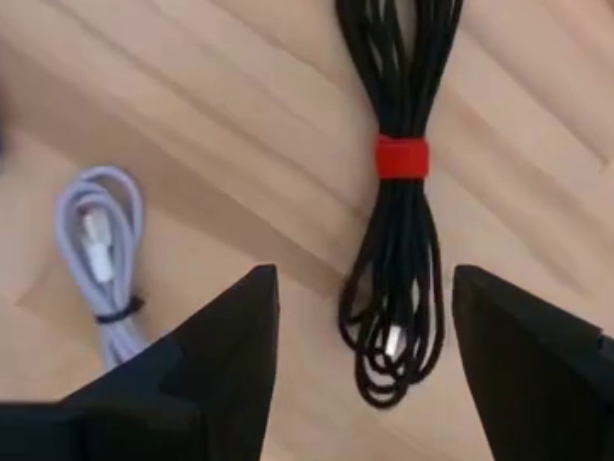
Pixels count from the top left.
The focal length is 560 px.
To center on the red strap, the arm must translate right.
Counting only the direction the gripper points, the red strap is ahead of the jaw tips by twelve centimetres.
